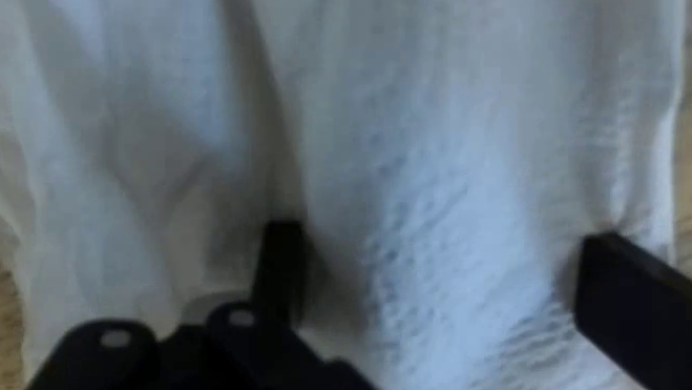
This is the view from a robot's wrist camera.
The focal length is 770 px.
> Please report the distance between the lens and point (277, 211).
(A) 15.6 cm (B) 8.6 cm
A
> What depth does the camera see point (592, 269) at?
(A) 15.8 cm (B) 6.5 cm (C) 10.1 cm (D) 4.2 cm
A
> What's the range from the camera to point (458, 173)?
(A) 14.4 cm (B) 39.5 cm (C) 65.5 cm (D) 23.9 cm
A
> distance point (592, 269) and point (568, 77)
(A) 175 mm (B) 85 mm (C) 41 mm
C
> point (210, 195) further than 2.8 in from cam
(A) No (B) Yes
B
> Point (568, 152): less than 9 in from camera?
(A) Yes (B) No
A
